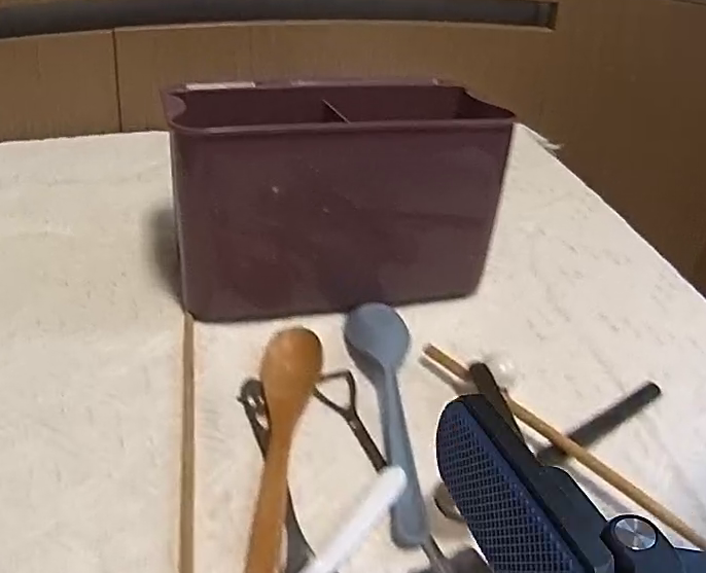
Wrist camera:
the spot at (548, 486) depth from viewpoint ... 9.2 centimetres
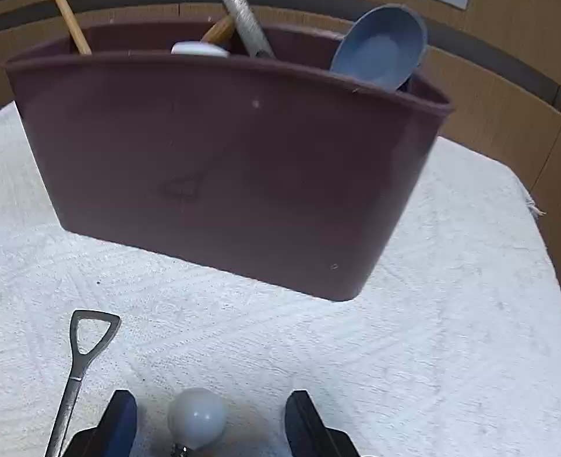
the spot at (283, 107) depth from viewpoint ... 11.4 centimetres
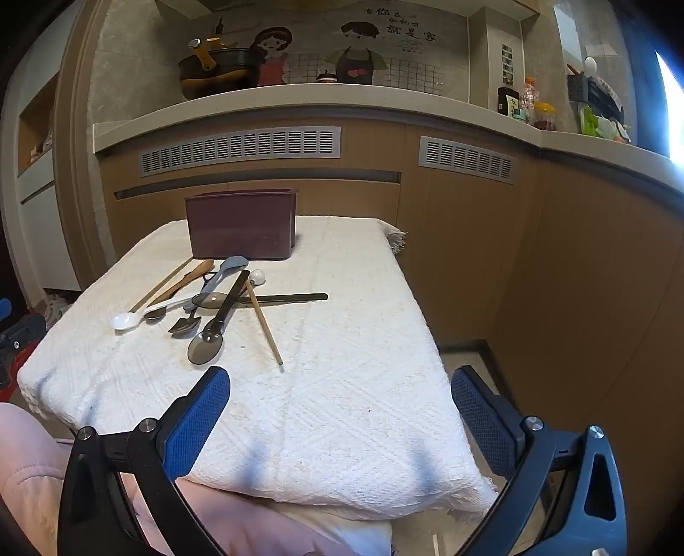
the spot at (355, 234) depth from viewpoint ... 53.5 centimetres
